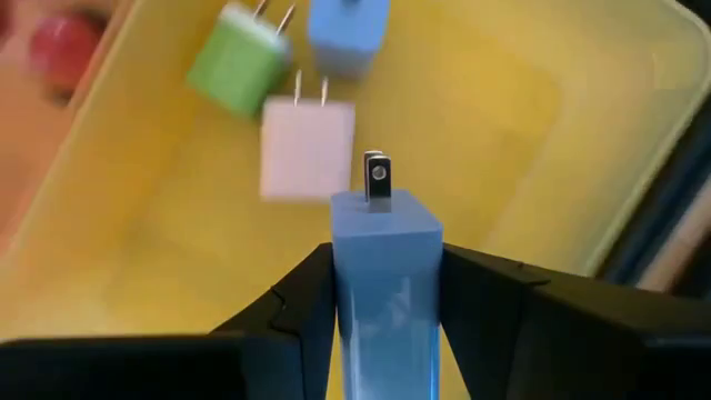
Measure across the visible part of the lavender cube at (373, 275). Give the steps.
Actual span: about 2.5 cm
Endpoints: (336, 275), (438, 275)
Span in the image = 438 - 336 = 102 px
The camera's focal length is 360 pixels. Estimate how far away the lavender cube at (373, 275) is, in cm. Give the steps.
Depth = focal length * actual span / span in the image = 360 * 2.5 / 102 = 8.8 cm
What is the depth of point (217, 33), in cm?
14.9
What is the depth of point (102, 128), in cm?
13.2
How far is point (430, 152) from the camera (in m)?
0.195
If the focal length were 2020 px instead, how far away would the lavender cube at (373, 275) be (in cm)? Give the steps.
Depth = focal length * actual span / span in the image = 2020 * 2.5 / 102 = 49.5 cm
